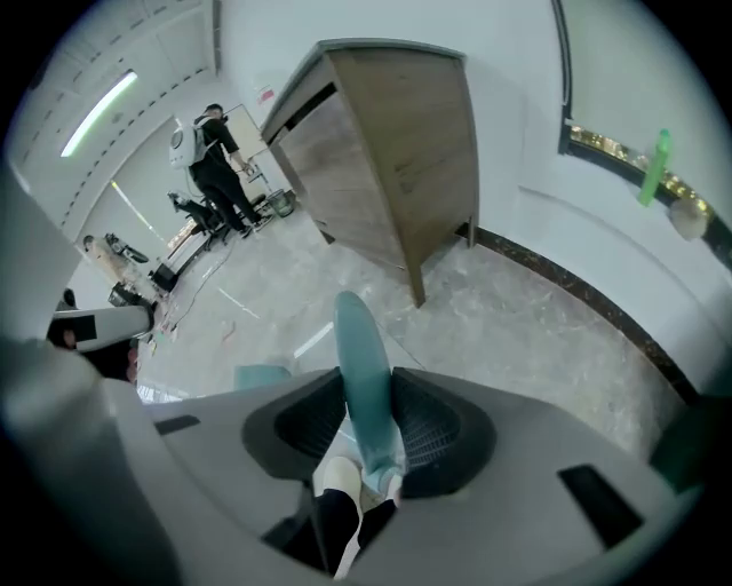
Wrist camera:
At what distance from the camera does the spot at (271, 255) appear? Roughly is fine. about 137 centimeters
camera to the spot at (424, 264) longer than camera to the spot at (436, 311)? True or false? true
Need the farther of the spot at (360, 172) and the spot at (252, 230) from the camera. the spot at (252, 230)
Give the 3D distance separating the spot at (240, 239) and the spot at (271, 255). Roughly is fine. about 125 centimeters
How far away does the spot at (494, 280) sit from the point where this was shot? Roughly is fine. about 62 centimeters
Give the depth of the spot at (240, 239) relative to the camera. Roughly is fine. about 207 centimeters
